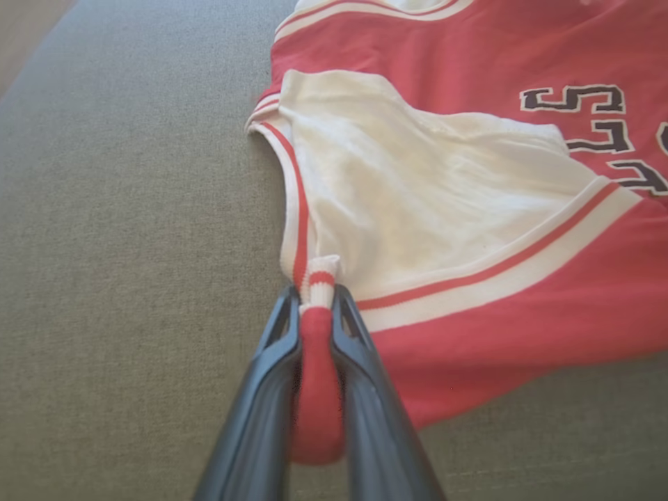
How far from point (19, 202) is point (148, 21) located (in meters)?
0.182

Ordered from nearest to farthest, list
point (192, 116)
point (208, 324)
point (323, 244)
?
point (323, 244) → point (208, 324) → point (192, 116)

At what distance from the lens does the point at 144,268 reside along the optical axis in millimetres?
151

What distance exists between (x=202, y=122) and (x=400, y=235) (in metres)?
0.135

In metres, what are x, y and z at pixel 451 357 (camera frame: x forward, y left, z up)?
(0.115, -0.040, -0.036)

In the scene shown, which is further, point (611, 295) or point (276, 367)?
point (611, 295)

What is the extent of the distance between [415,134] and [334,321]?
0.361ft

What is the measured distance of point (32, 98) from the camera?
22.5cm

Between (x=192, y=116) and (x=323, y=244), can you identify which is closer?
(x=323, y=244)

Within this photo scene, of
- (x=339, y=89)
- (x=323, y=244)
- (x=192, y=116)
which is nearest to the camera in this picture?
(x=323, y=244)

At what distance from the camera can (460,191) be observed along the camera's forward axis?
152 mm

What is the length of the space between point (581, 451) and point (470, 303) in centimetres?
8.4

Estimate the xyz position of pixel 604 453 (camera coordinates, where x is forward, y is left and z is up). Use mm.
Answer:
(137, -112, -84)

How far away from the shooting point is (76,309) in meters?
0.143

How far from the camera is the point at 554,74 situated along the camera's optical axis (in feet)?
0.676

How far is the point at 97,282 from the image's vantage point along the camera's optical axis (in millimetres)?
148

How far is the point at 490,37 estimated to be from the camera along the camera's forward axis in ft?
0.718

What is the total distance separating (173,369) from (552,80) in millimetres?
252

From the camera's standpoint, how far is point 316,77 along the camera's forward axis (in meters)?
0.167

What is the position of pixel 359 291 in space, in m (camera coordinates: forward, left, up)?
(0.126, -0.009, -0.015)

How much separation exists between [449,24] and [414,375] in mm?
221

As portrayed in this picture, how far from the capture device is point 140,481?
12.2 centimetres

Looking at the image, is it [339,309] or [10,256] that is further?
[10,256]
